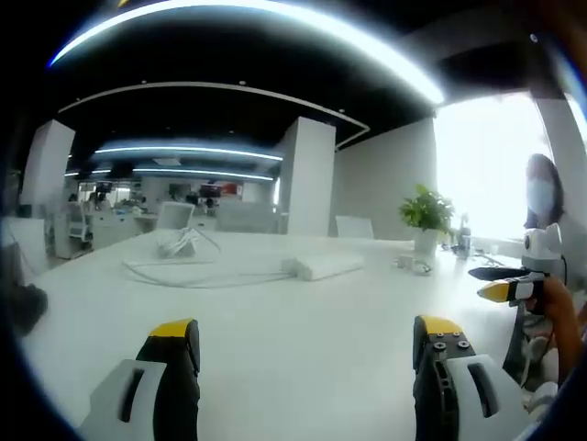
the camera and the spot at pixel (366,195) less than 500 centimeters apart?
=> yes
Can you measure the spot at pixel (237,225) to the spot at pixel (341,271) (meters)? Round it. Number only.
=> 1.01
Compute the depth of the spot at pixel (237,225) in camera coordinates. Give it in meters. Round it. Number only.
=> 1.26
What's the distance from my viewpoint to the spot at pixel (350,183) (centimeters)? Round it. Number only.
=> 357
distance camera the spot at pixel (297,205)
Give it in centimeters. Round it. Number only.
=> 284
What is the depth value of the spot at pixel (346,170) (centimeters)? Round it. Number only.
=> 370
